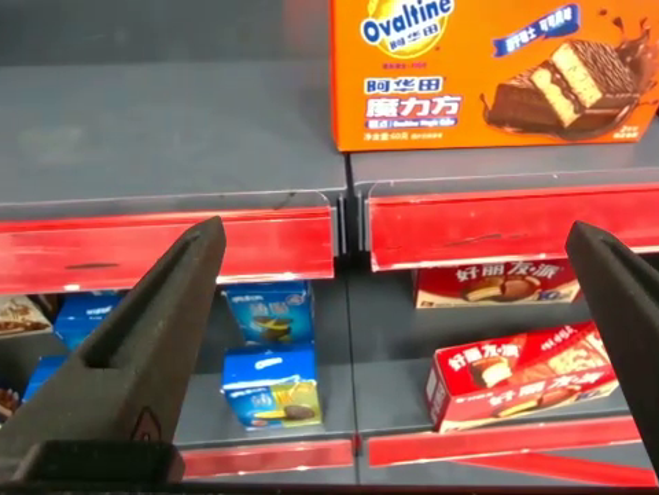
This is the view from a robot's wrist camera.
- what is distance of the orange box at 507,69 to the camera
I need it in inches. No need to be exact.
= 8
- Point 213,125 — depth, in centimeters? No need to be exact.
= 27
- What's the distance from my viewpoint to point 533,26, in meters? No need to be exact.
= 0.19
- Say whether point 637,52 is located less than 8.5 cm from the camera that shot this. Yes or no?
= no
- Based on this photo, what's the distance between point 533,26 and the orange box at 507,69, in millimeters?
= 21
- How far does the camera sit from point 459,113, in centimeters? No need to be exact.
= 23
